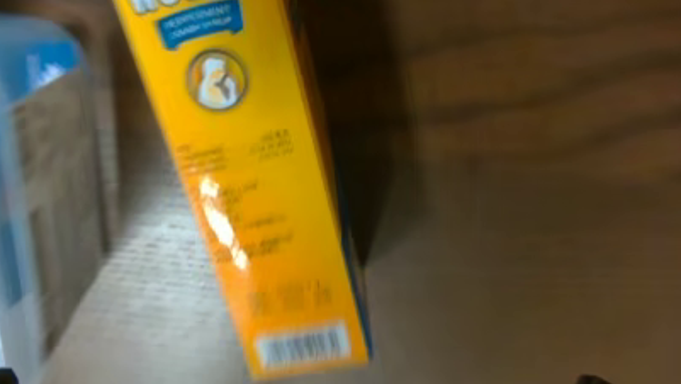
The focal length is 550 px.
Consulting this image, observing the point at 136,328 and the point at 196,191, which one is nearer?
the point at 196,191

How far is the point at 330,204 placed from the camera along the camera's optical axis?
15.9 cm

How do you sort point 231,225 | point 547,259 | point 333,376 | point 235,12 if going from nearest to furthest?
point 235,12 → point 231,225 → point 547,259 → point 333,376

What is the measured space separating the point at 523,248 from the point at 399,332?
0.06 meters

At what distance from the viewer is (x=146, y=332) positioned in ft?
0.81

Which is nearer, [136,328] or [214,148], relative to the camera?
[214,148]

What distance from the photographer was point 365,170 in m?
0.21

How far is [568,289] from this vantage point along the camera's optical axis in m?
0.24

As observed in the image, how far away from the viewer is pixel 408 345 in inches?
9.81

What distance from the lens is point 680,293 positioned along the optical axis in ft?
0.78

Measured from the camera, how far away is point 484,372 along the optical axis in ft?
0.84

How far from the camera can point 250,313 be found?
172 millimetres

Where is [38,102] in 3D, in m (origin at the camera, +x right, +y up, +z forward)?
(-0.096, 0.028, 0.168)

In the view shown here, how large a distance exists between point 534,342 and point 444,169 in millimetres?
94

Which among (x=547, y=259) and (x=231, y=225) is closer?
(x=231, y=225)

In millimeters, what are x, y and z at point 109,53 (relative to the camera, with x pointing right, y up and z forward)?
(-84, 51, 196)

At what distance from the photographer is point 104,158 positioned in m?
0.21

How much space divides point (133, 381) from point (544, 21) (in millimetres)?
236

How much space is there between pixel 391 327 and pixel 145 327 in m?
0.11

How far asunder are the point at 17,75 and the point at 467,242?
0.568 ft

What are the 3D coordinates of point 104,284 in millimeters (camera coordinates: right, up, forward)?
(-106, -41, 236)

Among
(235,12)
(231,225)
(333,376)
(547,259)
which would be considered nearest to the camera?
(235,12)

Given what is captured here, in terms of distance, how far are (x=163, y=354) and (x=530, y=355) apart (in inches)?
6.63
